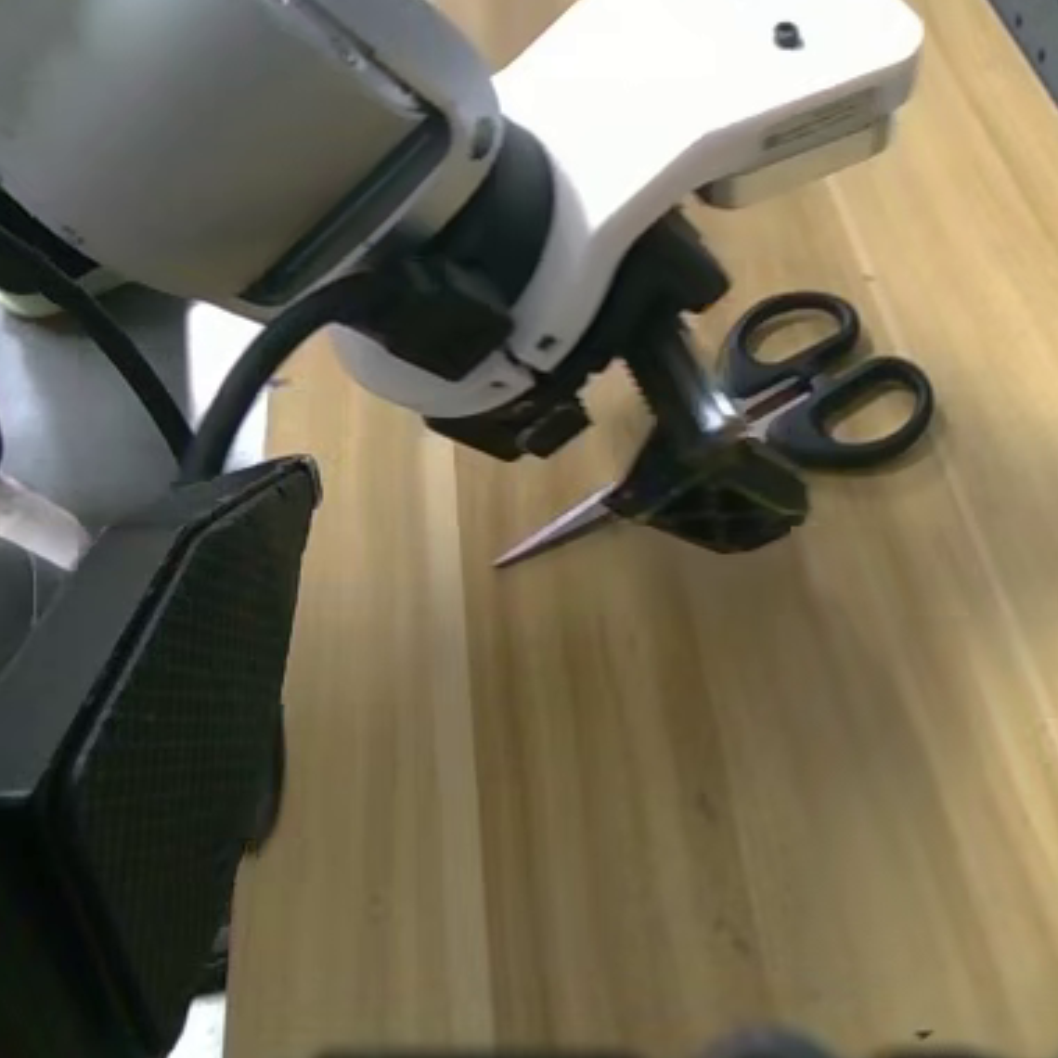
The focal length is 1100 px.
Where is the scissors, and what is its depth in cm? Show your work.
Location: (789, 399)
Opposite edges: (740, 317), (893, 458)
Span in the image = √((893 − 740)² + (458 − 317)²) = 208 px
True span ≈ 6.4 cm
Distance from the camera = focal length × true span ÷ span in the image = 1100 × 6.4 ÷ 208 = 33.8 cm
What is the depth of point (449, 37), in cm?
17.0
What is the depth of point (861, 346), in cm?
33.4
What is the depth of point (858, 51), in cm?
18.7
